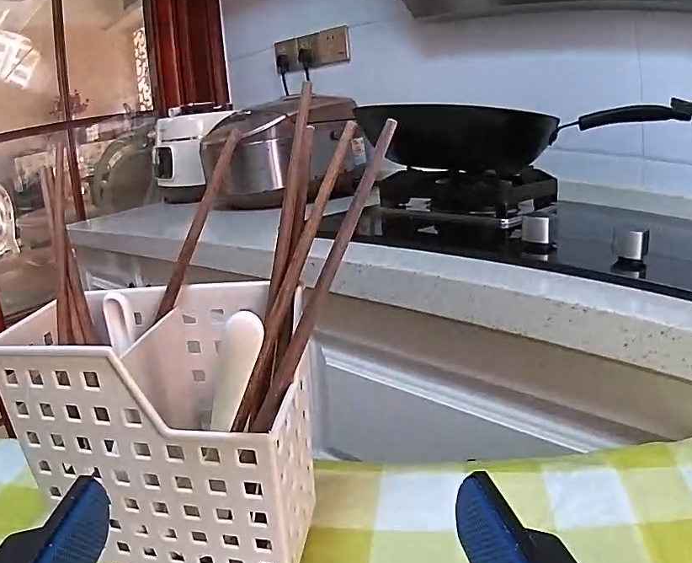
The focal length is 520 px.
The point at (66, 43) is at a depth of 122 cm.
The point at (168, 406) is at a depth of 27 cm.
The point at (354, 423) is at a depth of 62 cm.
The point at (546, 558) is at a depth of 8 cm.
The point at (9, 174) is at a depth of 116 cm.
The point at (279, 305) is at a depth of 25 cm.
